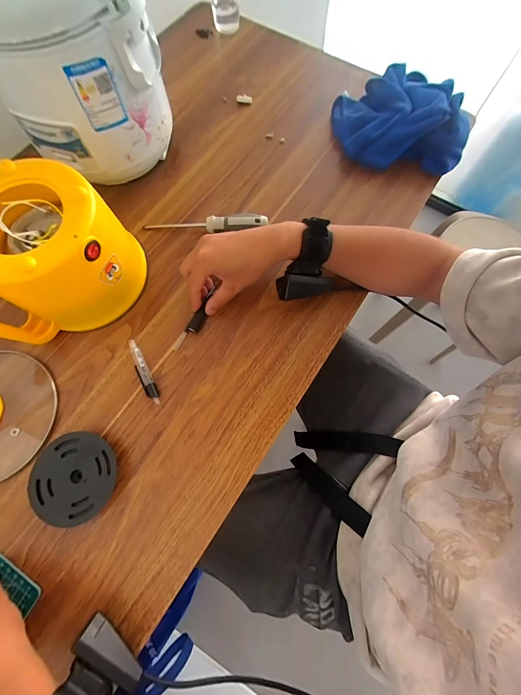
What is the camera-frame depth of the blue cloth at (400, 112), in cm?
44.3
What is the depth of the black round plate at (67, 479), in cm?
32.4
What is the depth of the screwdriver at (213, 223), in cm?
41.4
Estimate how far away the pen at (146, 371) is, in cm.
36.2
